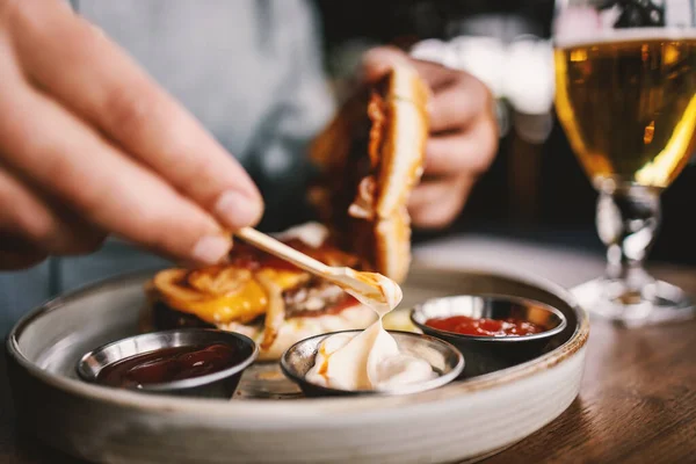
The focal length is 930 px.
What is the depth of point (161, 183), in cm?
28.5
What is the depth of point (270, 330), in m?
0.392
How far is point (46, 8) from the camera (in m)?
0.274
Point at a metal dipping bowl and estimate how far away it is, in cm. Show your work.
Position in the image: (176, 340)
Opposite edges: (81, 359), (253, 361)
Size in the image = √((253 − 81)² + (361 − 359)²) = 172 px
Real size ≈ 6.3 cm
Distance = focal length × real size / size in the image = 930 × 6.3 / 172 = 34.1 cm
